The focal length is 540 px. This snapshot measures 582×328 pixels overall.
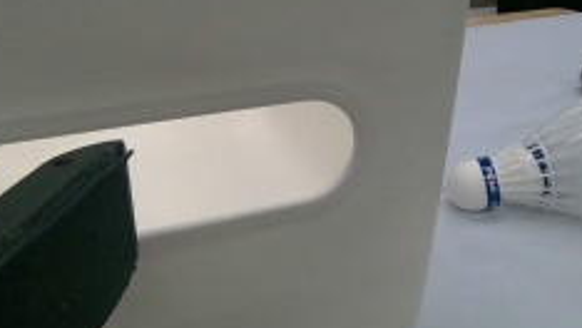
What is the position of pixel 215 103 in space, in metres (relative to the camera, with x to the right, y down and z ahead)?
(-0.015, -0.013, 0.112)

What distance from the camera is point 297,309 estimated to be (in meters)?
0.152

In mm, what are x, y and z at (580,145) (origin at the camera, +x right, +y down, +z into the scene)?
(140, -9, 251)

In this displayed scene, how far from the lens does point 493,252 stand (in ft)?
0.798

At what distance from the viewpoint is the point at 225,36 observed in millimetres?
106

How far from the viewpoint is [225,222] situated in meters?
0.128

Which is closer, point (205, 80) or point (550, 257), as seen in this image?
point (205, 80)

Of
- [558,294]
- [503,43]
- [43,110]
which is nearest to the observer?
[43,110]

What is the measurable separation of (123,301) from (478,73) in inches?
15.23

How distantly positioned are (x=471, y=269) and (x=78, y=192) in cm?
19.4

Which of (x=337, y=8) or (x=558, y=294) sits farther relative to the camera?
(x=558, y=294)

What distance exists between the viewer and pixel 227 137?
13.03 inches

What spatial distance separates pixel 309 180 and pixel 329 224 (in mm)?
140

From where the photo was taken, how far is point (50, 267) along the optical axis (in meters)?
0.070

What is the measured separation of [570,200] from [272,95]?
0.657ft

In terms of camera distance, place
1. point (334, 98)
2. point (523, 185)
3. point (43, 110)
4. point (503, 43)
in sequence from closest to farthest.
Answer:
point (43, 110) < point (334, 98) < point (523, 185) < point (503, 43)

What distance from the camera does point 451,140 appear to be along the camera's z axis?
338 millimetres

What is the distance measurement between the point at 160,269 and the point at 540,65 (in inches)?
16.81

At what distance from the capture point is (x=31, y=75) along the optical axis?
0.097 m

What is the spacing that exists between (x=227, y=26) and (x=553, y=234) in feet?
0.691

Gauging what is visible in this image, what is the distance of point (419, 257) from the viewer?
0.168 m

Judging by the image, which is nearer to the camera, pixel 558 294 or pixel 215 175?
pixel 558 294

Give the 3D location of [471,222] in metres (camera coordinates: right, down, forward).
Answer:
(0.089, 0.029, 0.264)
